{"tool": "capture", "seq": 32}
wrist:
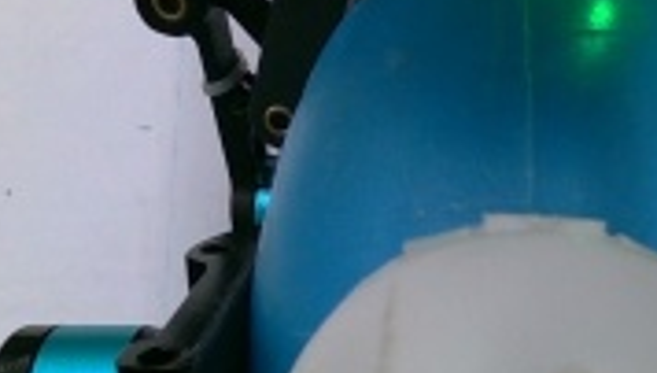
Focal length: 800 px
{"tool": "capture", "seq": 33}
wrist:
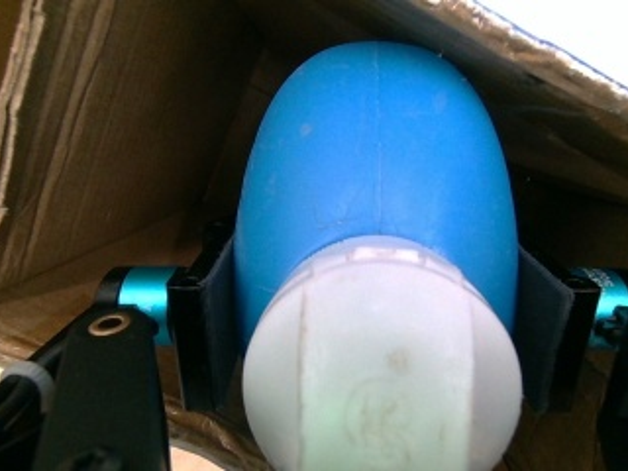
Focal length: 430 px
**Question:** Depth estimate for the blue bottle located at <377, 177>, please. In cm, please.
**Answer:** About 6.8 centimetres

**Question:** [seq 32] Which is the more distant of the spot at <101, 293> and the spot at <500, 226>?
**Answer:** The spot at <101, 293>

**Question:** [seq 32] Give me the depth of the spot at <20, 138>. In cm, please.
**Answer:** About 33.3 centimetres

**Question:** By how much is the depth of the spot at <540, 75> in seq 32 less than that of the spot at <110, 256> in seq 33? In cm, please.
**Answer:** 7.2 centimetres

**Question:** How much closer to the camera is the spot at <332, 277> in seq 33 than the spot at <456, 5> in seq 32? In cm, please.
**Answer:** 2.1 centimetres

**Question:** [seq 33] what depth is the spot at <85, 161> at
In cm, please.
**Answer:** About 10.6 centimetres

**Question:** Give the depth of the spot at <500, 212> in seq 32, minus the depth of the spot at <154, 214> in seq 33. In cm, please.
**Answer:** -11.3 centimetres

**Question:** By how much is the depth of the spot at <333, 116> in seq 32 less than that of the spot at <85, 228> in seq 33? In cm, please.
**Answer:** 4.5 centimetres

